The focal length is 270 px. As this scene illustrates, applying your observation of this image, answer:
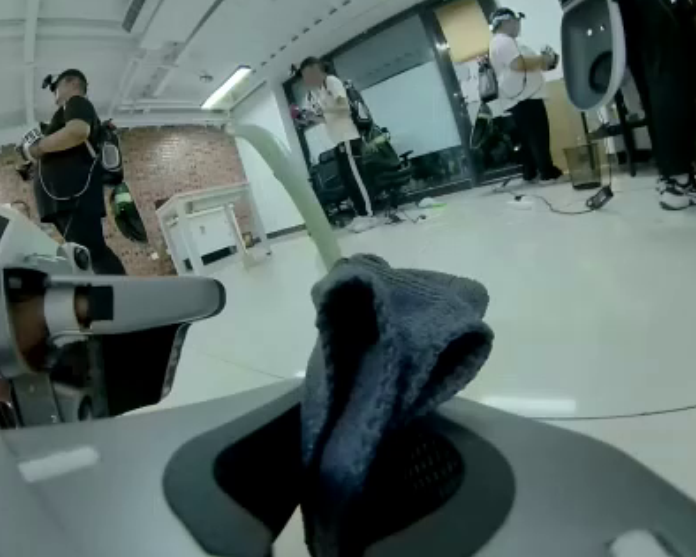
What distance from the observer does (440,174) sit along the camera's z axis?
3282 mm

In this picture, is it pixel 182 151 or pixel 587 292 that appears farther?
pixel 182 151

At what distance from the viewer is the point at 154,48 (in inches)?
76.47

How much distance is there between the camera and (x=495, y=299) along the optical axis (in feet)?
1.783

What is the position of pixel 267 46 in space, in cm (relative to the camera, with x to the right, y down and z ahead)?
(-119.9, -336.0, 300.0)

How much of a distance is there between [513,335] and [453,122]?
3.409 m

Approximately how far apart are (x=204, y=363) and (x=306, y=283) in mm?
570

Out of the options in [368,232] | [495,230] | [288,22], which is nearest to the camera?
[495,230]

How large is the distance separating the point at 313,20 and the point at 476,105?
8.291ft

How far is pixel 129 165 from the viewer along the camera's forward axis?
311.5 cm

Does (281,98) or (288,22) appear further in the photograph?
(281,98)

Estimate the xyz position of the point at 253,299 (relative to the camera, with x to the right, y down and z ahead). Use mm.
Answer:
(-422, 99, 1164)

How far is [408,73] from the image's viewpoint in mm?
2922

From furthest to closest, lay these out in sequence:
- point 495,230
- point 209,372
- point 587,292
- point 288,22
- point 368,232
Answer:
1. point 288,22
2. point 368,232
3. point 495,230
4. point 209,372
5. point 587,292

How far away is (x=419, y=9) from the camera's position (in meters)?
2.435

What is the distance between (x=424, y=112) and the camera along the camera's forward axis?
3.044m

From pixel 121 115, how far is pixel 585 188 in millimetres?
5483

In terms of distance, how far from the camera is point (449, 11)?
7.443 ft

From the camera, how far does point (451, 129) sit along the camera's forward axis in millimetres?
2966

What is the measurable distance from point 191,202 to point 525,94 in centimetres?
280.2

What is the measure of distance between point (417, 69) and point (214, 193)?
117.53 inches

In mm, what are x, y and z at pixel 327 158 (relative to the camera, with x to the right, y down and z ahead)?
(-316, -1839, 3836)

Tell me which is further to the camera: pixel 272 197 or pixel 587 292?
pixel 272 197
